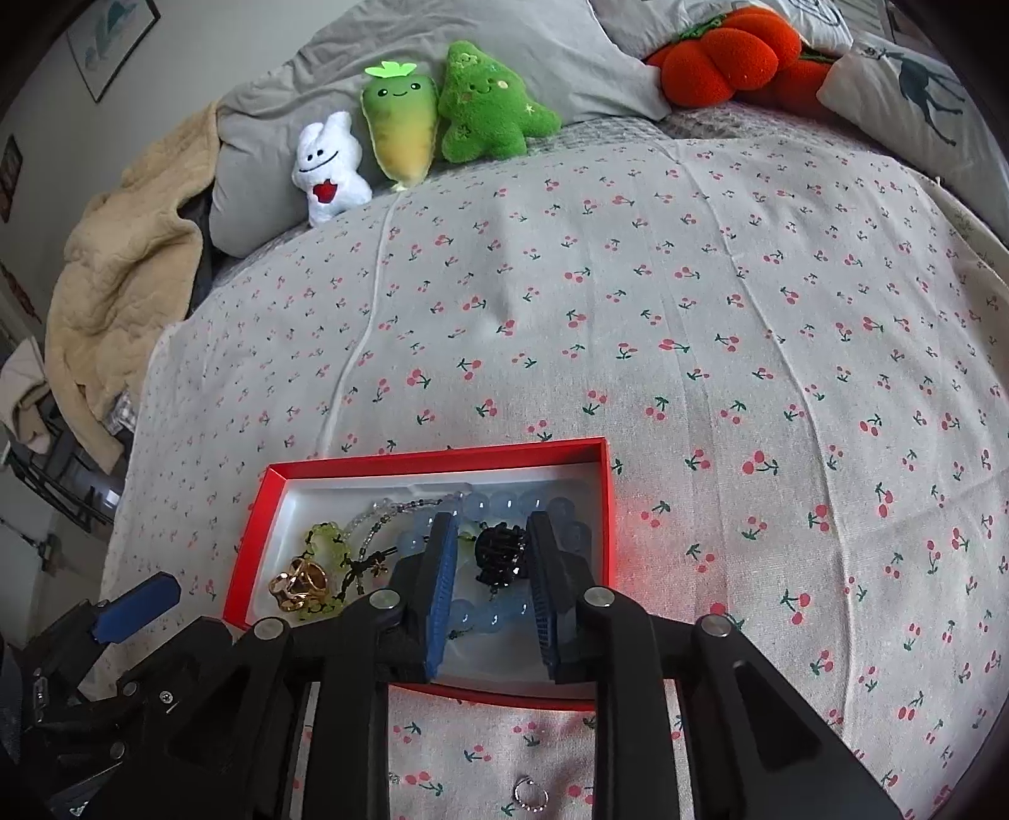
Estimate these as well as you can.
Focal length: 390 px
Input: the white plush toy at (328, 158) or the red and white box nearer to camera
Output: the red and white box
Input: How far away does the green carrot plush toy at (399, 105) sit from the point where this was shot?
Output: 38.9 cm
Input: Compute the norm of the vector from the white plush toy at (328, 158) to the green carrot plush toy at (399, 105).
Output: 13.8 cm
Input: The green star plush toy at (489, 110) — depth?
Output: 38.3 cm
